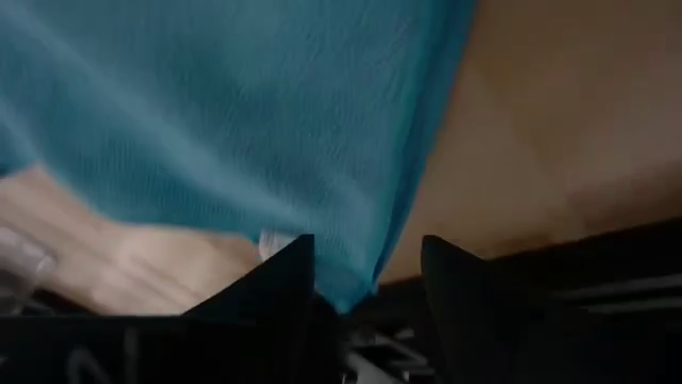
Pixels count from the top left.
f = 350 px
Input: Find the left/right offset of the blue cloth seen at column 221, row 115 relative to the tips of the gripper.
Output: 55 millimeters to the left, more or less.
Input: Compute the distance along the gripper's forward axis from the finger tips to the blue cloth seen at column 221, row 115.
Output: I'd say 31 millimeters.
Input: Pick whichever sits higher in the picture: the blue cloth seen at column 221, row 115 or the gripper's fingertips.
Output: The blue cloth seen at column 221, row 115 is higher in the picture.
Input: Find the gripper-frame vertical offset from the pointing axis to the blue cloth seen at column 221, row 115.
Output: Shift 40 millimeters up.
